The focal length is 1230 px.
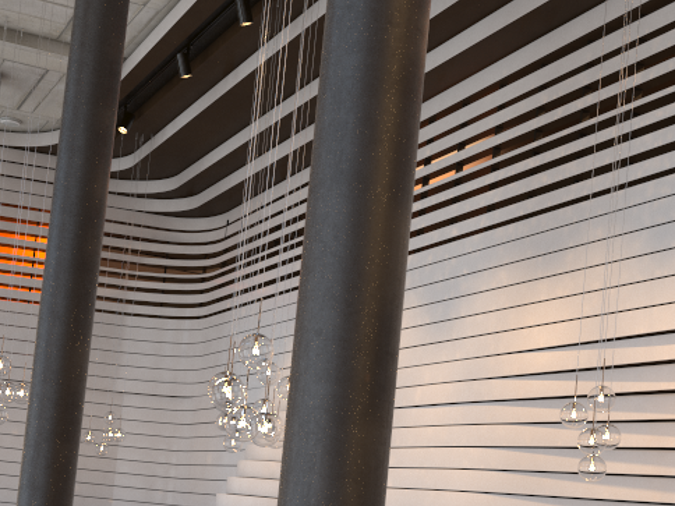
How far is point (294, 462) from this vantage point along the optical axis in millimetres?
4132

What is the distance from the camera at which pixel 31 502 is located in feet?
26.0

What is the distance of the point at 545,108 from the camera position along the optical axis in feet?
32.9

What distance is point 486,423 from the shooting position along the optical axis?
9.70m

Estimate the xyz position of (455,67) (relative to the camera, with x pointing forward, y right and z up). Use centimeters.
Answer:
(1086, 100, 156)

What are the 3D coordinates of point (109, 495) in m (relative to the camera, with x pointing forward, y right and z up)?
(16.06, -3.04, -3.22)

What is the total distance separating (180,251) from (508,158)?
7.60 m

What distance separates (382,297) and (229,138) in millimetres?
10604

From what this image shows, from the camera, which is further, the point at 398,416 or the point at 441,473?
the point at 398,416

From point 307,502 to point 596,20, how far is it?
20.4 feet

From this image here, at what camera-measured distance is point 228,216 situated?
16.5 meters

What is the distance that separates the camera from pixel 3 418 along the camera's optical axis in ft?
30.7

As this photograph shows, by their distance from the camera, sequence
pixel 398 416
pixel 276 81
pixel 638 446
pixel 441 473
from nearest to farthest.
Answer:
pixel 638 446 < pixel 441 473 < pixel 398 416 < pixel 276 81

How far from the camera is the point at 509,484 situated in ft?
30.8

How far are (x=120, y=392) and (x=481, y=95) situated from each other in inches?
301

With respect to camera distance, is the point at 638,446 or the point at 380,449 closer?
the point at 380,449

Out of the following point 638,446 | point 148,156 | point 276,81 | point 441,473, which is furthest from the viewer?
point 148,156

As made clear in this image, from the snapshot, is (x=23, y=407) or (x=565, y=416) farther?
(x=23, y=407)

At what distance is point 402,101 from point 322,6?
22.1 ft

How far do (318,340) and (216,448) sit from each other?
36.0ft

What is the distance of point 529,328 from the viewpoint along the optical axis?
936cm

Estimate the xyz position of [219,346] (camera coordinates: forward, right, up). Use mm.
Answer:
(15439, -1485, -1177)

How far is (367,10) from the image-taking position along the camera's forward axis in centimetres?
441
